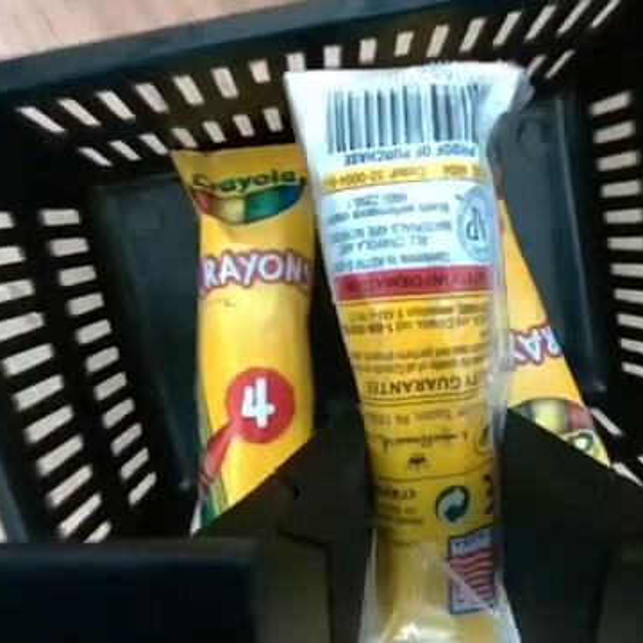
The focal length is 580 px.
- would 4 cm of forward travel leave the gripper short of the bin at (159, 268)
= yes
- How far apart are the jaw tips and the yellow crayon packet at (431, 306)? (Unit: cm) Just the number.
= 3.4
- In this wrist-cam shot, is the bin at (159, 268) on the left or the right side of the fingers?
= left
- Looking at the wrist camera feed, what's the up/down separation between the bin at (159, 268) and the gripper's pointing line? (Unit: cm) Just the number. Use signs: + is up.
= 1.6
